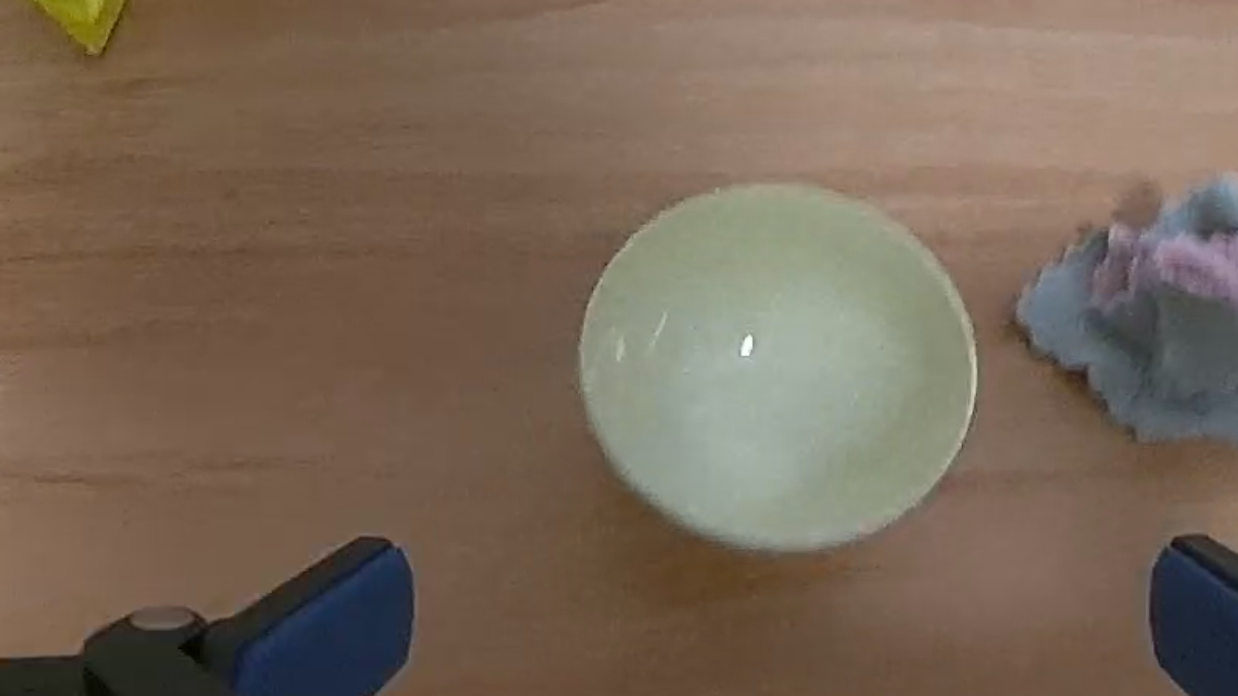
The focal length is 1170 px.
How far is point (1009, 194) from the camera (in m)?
0.455
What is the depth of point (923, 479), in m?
0.322
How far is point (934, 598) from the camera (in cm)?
36.8
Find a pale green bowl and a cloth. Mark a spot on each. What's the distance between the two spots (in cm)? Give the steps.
Pale green bowl: pixel (779, 353), depth ≈ 37.0 cm
Cloth: pixel (1187, 325), depth ≈ 39.1 cm
Gap across the image ≈ 14.2 cm
Depth gap = 39.1 - 37.0 = 2.1 cm
Distance = √(gap across the image² + depth gap²) = √(14.2² + 2.1²) = 14.4 cm
